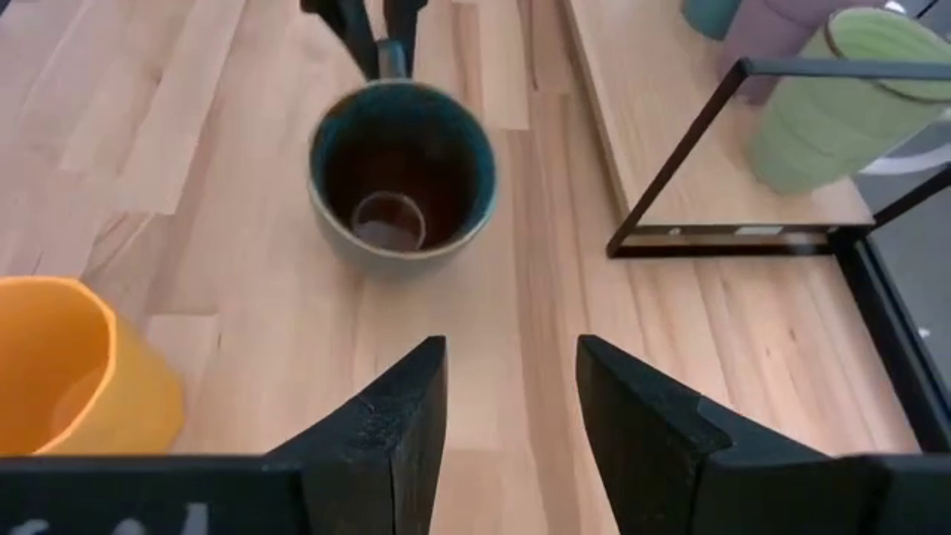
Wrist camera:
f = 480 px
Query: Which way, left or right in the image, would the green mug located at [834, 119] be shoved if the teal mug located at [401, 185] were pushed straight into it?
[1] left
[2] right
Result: 2
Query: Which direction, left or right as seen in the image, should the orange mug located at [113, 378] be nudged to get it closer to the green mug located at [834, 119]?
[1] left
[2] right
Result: 2
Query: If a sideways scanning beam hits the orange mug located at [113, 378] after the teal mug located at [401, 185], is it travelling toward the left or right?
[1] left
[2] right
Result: 1
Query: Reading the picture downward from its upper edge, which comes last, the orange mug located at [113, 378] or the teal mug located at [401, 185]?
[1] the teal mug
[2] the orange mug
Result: 2
